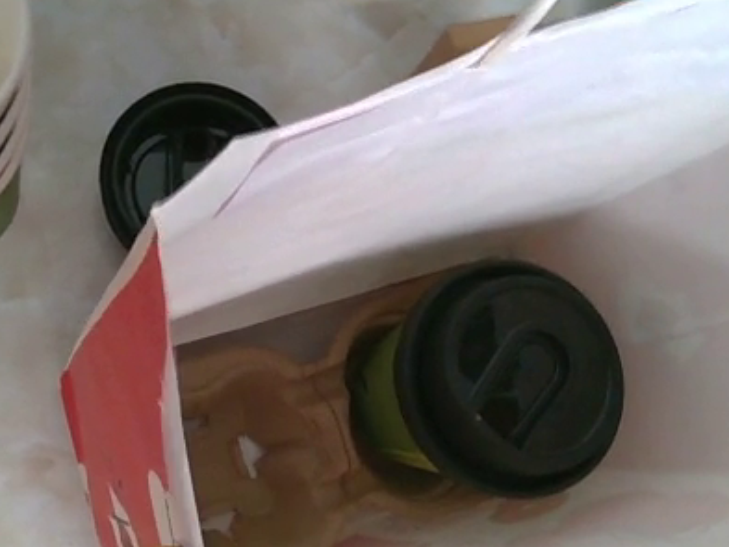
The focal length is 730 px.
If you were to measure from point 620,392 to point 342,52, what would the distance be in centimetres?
24.1

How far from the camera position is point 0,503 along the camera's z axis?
299 millimetres

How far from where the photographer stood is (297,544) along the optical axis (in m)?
0.314

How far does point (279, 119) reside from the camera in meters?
0.392

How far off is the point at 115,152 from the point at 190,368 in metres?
0.103

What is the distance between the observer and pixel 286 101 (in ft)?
1.299

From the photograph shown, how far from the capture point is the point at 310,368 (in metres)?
0.327

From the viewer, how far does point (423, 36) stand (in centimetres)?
44.0

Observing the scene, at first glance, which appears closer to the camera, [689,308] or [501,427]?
[501,427]

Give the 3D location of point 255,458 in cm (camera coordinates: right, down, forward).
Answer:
(-4.9, 8.4, 32.2)

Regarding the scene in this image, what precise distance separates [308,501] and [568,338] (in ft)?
0.436

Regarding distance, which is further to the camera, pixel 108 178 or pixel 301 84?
pixel 301 84

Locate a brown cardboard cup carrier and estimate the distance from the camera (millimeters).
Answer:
(271,462), 322 millimeters

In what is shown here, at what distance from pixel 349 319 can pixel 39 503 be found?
163mm

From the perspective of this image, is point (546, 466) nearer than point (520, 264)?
Yes

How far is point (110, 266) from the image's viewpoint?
0.341 metres

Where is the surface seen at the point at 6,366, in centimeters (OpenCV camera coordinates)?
(-16.2, 4.2, 31.2)

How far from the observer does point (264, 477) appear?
12.61 inches
